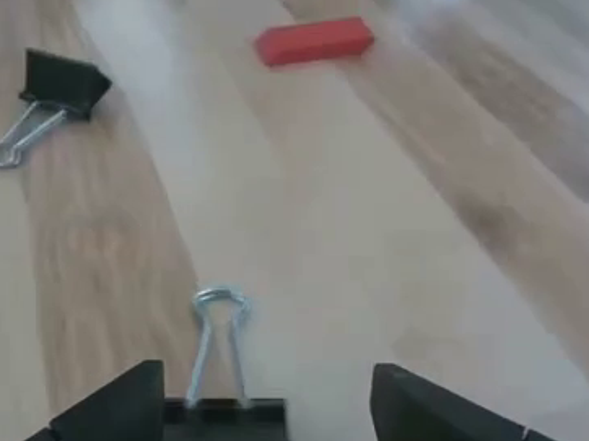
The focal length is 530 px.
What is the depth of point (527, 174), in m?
0.183
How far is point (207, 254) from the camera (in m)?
0.165
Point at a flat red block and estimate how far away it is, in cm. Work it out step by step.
Position in the image: (313, 43)
Endpoints: (256, 49), (372, 34)
Apparent span = √((372 − 256)² + (49 − 34)²) = 117 px
Actual span ≈ 5.2 cm
Distance = focal length × actual span ÷ apparent span = 530 × 5.2 ÷ 117 = 23.6 cm
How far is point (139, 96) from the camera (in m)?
0.219
